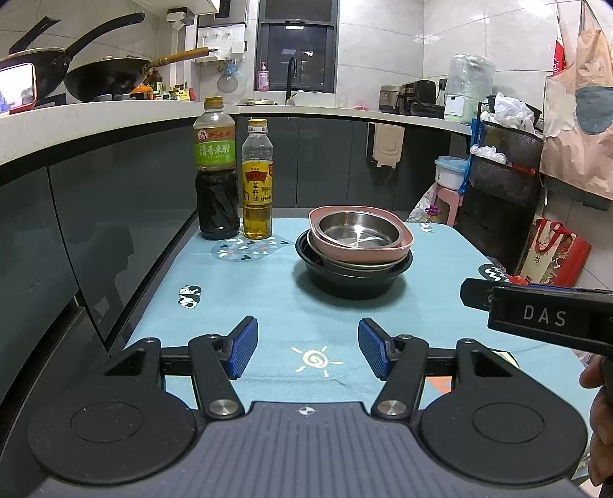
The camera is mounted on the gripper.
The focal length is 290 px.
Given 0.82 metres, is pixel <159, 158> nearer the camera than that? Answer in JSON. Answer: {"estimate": true}
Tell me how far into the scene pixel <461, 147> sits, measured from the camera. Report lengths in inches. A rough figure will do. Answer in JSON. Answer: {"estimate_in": 62}
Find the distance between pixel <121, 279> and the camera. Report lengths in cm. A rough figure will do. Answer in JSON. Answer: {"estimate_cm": 44}
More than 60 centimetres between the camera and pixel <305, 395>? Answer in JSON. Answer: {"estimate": false}
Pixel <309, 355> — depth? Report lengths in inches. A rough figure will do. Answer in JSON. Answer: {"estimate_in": 11}
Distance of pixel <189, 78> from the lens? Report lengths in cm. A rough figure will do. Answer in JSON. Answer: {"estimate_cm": 159}
